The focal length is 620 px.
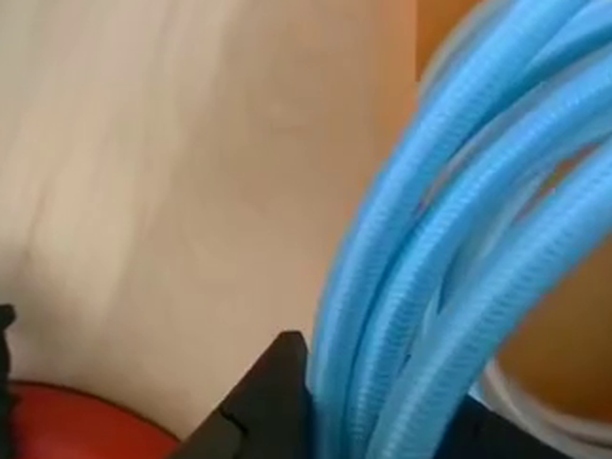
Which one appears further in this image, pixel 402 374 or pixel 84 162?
pixel 84 162

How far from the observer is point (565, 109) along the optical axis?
71 millimetres

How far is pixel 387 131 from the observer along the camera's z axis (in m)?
0.159

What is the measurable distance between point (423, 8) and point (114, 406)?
13.7 cm

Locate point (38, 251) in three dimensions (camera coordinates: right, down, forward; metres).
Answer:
(-0.072, 0.006, 0.162)

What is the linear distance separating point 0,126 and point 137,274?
5.1 centimetres

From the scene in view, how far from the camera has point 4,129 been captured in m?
0.151

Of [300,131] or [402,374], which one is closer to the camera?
[402,374]

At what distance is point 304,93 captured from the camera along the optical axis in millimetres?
154

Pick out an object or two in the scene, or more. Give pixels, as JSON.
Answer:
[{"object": "light-blue cable coil", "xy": [552, 146]}]

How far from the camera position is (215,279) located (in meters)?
0.169

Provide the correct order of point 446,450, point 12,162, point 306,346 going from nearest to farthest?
point 446,450
point 306,346
point 12,162

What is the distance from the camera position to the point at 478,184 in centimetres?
7.2

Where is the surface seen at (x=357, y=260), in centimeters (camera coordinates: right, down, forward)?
(0.6, 0.4, 7.6)

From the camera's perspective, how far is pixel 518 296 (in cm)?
6.5

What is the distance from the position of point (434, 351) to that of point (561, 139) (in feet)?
0.092

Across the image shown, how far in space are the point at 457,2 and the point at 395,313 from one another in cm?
9.8

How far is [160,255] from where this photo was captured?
0.165m
